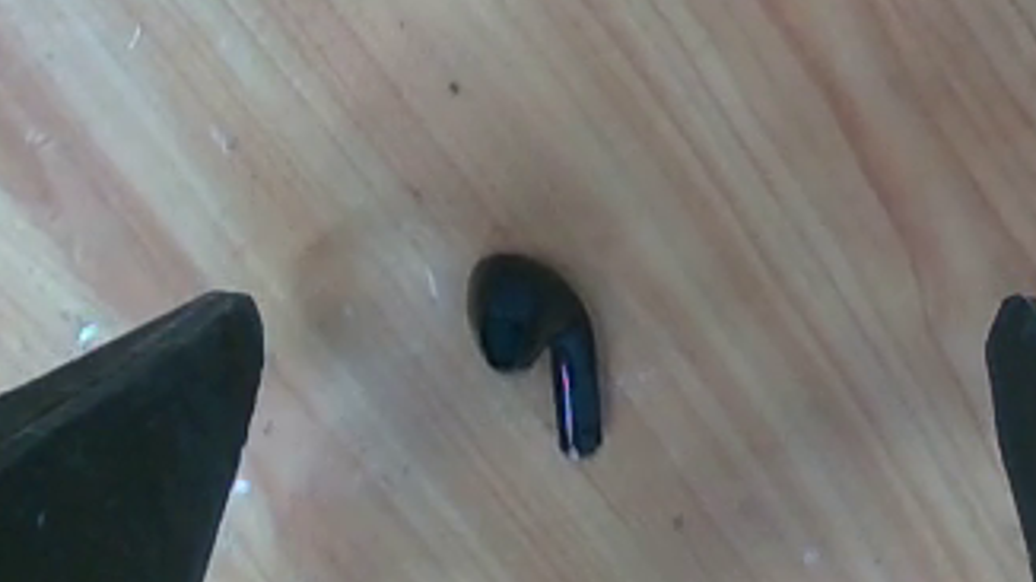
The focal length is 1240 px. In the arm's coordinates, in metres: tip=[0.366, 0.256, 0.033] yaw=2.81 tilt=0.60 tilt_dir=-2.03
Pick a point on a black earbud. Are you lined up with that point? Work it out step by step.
Black earbud: at (525, 303)
Spot straight below the gripper: (613, 276)
Offset right in the image ≈ -0.012 m
Offset up in the image ≈ 0.000 m
Image right, in the arm's axes = (cos(yaw), sin(yaw)) = (cos(2.81), sin(2.81)) = (-0.946, 0.326)
Image up, in the arm's axes = (-sin(yaw), cos(yaw)) = (-0.326, -0.946)
Move = offset right * image right + offset up * image up = -0.012 * (-0.946, 0.326) + 0.000 * (-0.326, -0.946) = (0.011, -0.004) m
Target = tip + move = (0.366, 0.256) + (0.011, -0.004) = (0.377, 0.252) m
Length of the move = sqrt(0.011^2 + (-0.004)^2) = 0.012 m
Lined up (within 0.02 m)? 0.012 < 0.02, so yes
